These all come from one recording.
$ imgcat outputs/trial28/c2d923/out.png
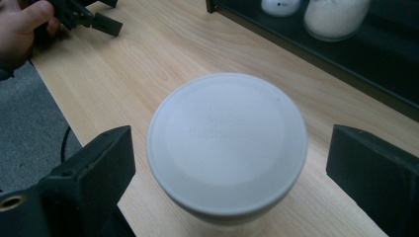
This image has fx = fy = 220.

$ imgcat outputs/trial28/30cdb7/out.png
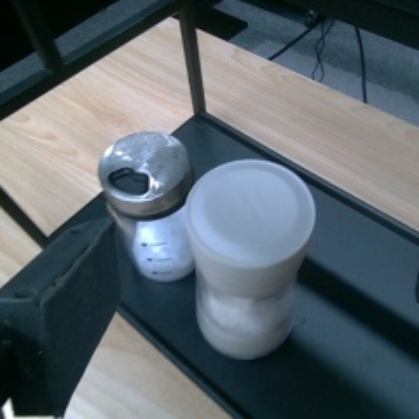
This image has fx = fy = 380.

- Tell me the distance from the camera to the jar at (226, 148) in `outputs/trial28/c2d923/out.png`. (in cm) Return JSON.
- {"estimate_cm": 7.1}
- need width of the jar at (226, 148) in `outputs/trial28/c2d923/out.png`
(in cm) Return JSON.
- {"estimate_cm": 5.5}
